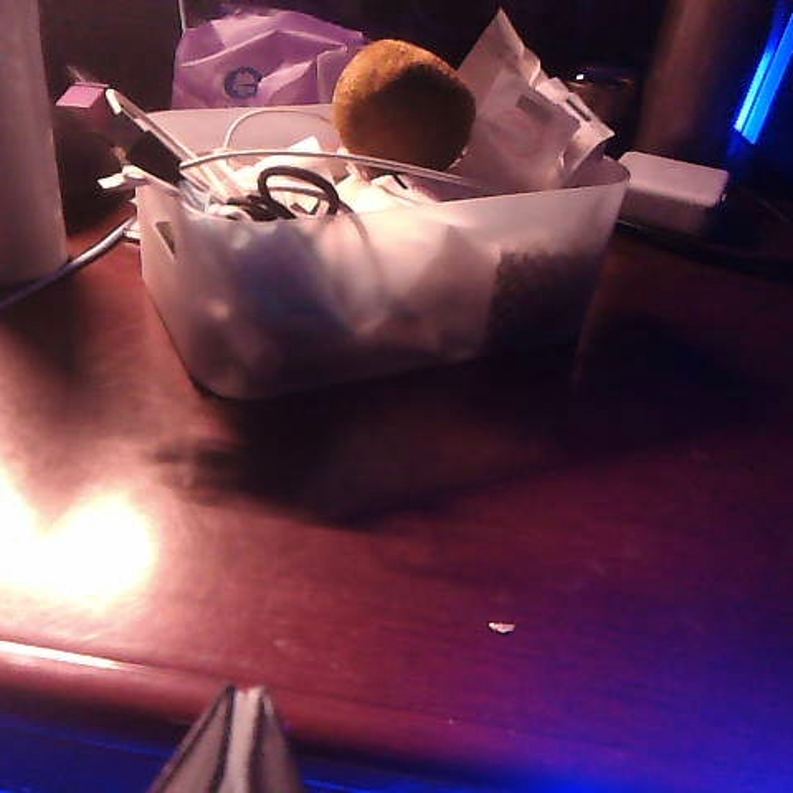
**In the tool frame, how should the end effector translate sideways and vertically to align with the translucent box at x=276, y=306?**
Left by 10 millimetres / down by 38 millimetres.

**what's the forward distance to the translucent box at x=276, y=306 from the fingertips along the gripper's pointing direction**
225 millimetres.

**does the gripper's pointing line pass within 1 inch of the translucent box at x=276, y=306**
Nope.

